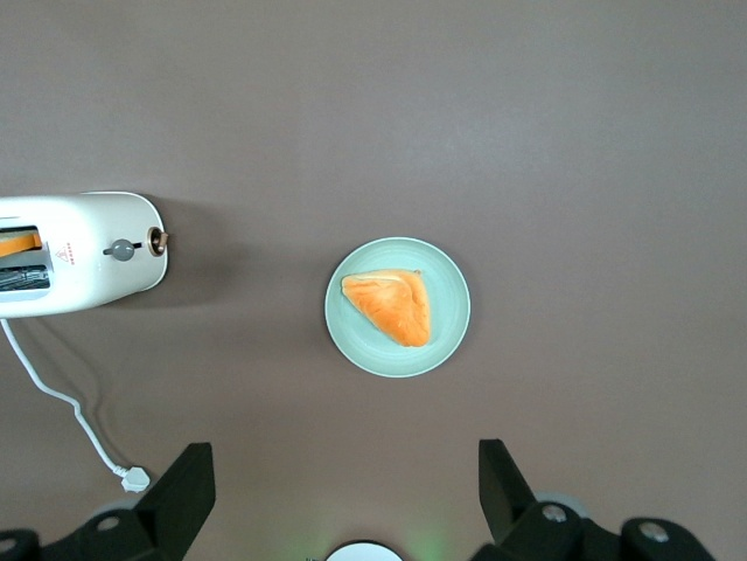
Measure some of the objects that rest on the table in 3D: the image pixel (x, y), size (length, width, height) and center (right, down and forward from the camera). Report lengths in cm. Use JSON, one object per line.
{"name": "light green plate", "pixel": [354, 336], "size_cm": [19.3, 19.2, 1.6], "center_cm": [3.4, 3.8, 62.5]}

